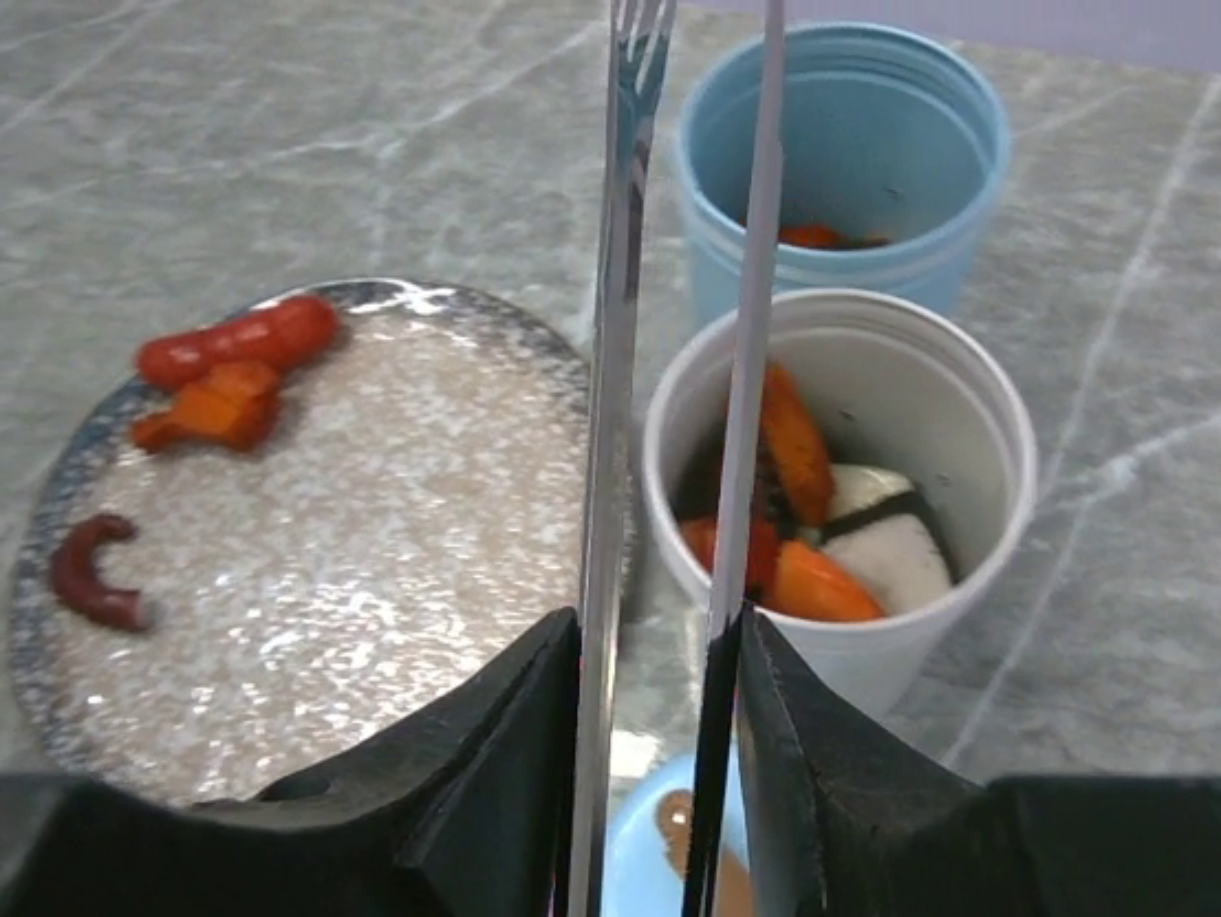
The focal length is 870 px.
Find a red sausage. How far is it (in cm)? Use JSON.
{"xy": [278, 336], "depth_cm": 40.5}
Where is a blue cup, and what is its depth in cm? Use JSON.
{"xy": [895, 131], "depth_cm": 32.7}
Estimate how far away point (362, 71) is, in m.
0.52
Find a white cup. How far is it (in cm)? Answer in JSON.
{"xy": [904, 395], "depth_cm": 28.2}
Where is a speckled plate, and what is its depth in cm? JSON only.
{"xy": [342, 572], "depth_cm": 38.2}
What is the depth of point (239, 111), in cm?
51.5
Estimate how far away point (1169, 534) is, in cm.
38.0
